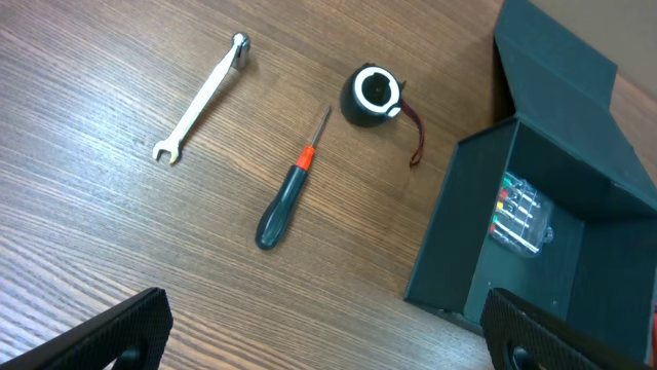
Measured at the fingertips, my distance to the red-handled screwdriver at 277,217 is nineteen centimetres.
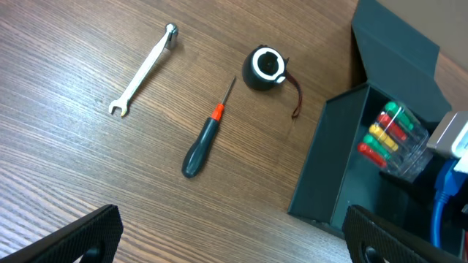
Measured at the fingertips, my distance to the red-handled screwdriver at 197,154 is nineteen centimetres.
